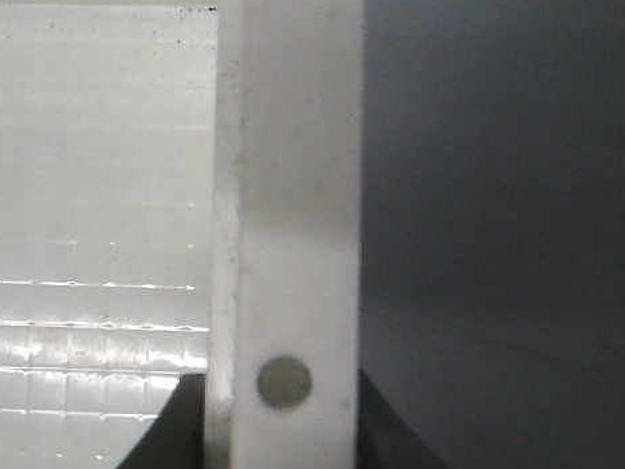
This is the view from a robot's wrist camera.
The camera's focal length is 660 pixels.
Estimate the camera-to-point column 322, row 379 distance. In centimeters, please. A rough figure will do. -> approx. 8 cm
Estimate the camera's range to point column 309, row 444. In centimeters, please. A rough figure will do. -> approx. 8 cm
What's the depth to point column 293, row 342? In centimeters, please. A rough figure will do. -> approx. 8 cm
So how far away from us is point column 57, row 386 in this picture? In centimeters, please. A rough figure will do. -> approx. 36 cm
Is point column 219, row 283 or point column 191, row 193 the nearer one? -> point column 219, row 283
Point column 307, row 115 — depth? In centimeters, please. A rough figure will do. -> approx. 9 cm
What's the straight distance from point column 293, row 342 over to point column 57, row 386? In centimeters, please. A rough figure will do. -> approx. 32 cm
